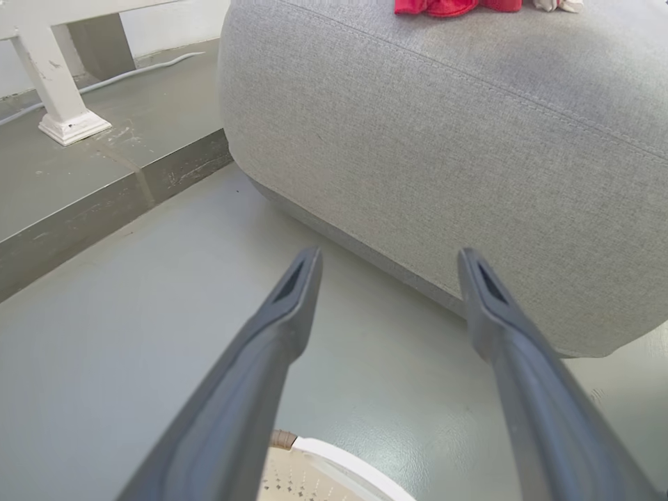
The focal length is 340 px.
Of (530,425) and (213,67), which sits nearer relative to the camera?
(530,425)

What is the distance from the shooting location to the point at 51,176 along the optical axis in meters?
0.476

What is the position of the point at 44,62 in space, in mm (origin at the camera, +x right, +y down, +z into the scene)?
(-377, -245, 458)

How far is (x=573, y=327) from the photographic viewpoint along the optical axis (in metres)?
0.306

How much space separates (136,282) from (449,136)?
425 millimetres

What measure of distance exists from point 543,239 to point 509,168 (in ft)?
0.228

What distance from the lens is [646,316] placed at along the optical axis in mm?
266

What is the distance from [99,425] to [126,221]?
0.279 m

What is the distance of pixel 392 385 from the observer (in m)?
0.407

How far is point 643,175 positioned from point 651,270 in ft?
0.264

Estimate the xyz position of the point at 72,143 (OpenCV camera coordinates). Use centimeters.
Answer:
(-38.0, -15.7, 52.4)

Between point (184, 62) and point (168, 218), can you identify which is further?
point (184, 62)

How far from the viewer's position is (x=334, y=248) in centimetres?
53.2

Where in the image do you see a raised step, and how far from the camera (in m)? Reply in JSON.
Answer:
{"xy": [71, 229], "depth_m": 0.463}

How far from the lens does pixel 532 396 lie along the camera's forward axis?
0.202 ft

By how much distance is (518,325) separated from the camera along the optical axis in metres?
0.074

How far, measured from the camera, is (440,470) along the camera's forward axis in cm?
35.4
